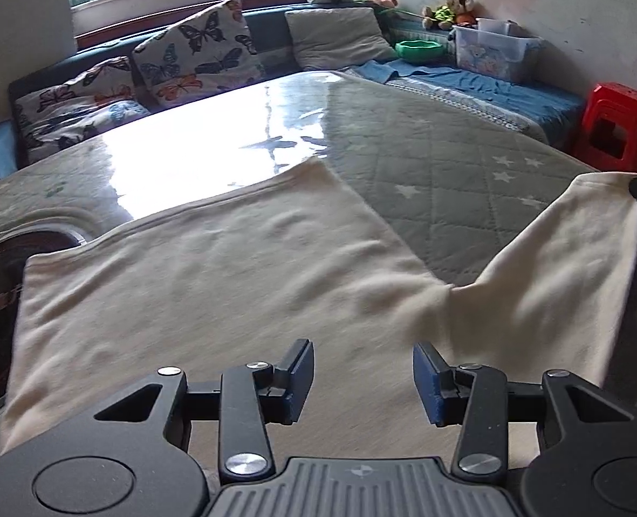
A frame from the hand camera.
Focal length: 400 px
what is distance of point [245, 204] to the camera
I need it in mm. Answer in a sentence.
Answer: In camera coordinates, point [245, 204] has a depth of 323 mm.
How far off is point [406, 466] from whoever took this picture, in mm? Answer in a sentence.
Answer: Point [406, 466] sits 64 mm from the camera.
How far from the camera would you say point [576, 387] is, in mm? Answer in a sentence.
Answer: From the lens, point [576, 387] is about 78 mm away.
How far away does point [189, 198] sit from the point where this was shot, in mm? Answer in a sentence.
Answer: The distance from the camera to point [189, 198] is 354 mm.
